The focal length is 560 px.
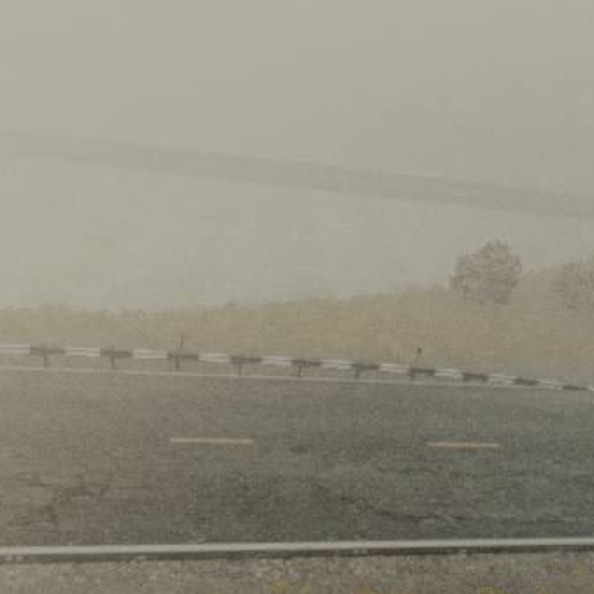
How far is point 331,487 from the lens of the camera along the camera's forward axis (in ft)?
45.9

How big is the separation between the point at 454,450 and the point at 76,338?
13.4 metres

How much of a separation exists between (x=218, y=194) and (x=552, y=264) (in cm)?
2350

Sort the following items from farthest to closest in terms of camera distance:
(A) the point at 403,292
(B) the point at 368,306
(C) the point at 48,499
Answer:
(A) the point at 403,292 → (B) the point at 368,306 → (C) the point at 48,499

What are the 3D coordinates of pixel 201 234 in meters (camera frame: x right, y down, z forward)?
(-5.37, -3.37, 33.76)

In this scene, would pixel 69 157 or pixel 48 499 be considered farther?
pixel 69 157

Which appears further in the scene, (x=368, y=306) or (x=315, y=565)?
(x=368, y=306)

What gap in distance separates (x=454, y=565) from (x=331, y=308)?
13.6 meters

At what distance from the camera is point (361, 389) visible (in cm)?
1858

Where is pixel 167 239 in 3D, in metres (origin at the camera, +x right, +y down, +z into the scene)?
(-6.98, -2.92, 32.41)

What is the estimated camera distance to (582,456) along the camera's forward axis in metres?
16.0

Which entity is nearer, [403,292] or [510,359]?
[510,359]

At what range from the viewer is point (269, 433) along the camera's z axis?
1584 centimetres

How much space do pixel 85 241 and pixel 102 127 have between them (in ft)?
113

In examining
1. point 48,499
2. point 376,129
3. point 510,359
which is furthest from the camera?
point 376,129
